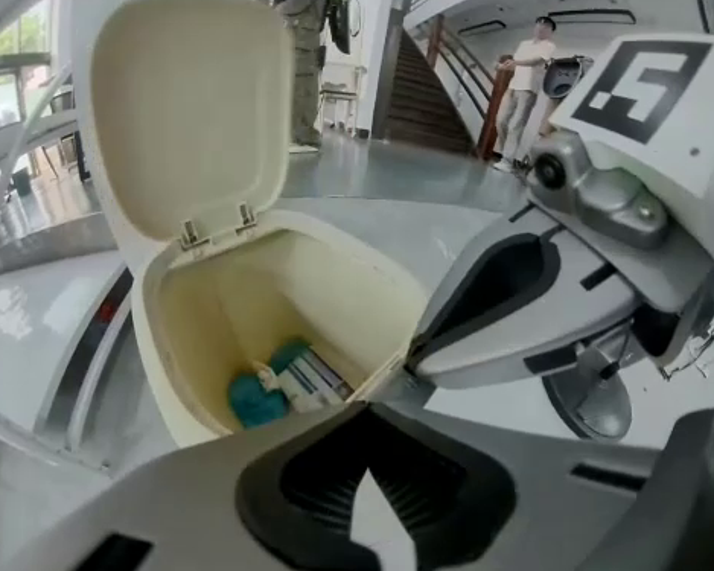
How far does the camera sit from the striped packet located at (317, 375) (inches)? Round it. 16 inches.
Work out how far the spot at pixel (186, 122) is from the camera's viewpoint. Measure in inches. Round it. 7 inches.
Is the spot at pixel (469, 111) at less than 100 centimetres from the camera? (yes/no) No.
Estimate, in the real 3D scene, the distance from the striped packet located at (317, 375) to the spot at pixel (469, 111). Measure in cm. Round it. 383 centimetres.
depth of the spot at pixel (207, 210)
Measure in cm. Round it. 23 centimetres.
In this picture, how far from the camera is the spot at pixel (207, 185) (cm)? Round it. 22 centimetres.
